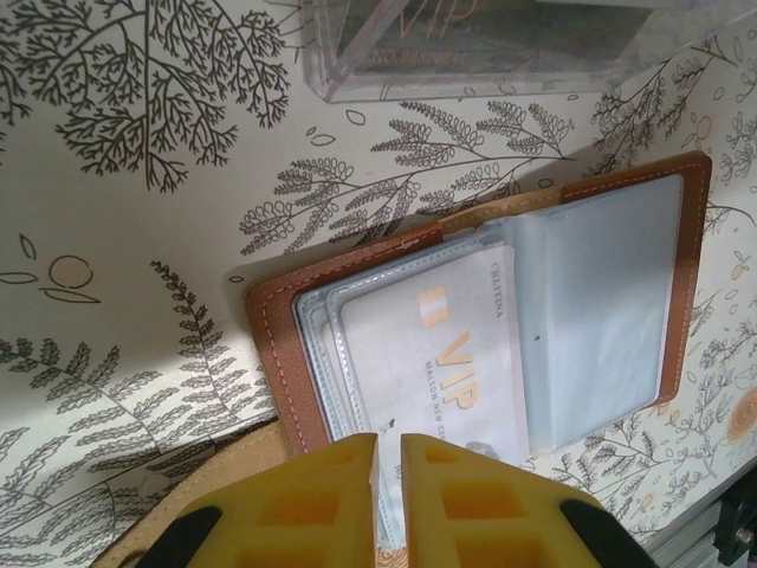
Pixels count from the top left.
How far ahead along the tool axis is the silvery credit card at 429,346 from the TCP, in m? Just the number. 0.042
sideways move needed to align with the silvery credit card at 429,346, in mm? 12 right
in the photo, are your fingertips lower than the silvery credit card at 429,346 yes
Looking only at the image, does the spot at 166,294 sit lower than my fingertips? no
